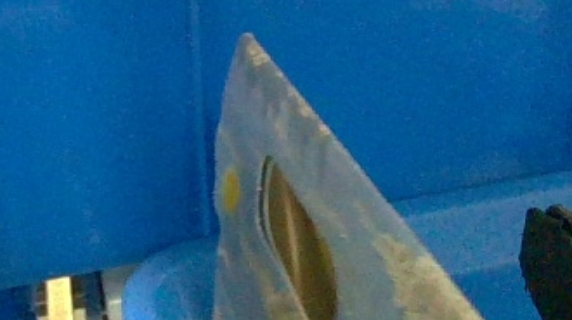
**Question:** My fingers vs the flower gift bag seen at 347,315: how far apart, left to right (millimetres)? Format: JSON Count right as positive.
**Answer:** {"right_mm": 16}

